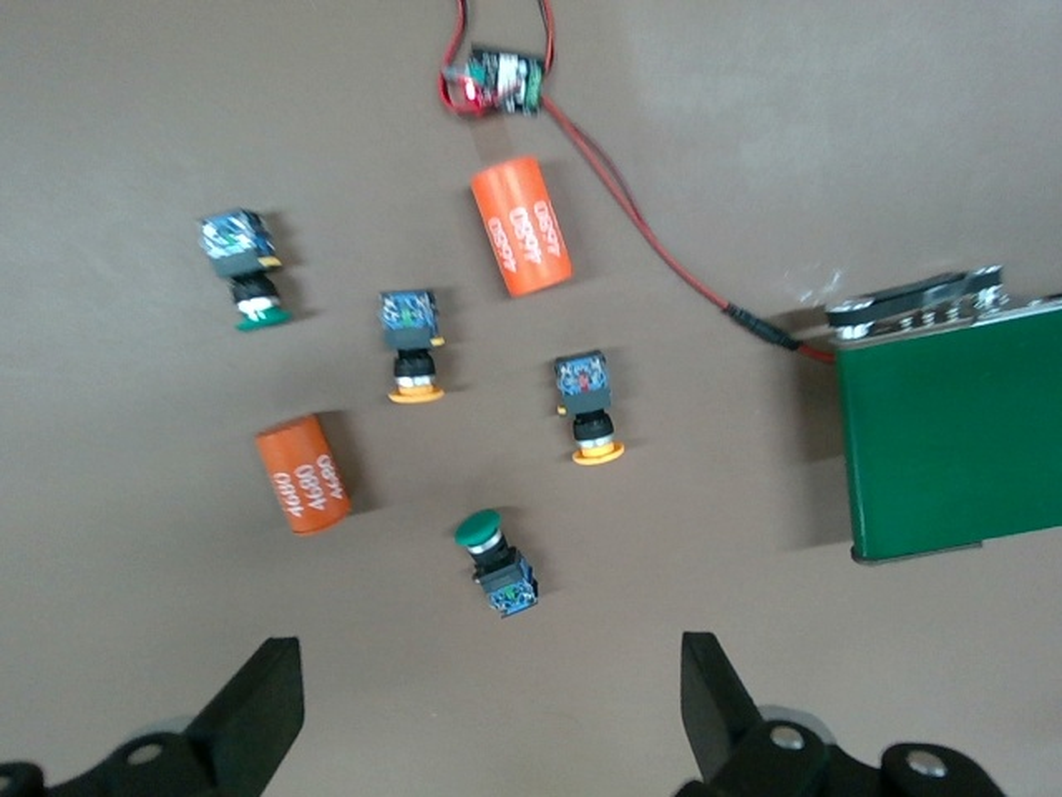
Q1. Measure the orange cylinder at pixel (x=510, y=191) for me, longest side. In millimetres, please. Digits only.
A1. 81

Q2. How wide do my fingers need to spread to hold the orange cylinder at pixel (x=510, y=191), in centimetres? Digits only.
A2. 4.4

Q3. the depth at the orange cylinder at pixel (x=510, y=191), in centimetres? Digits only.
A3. 40.4

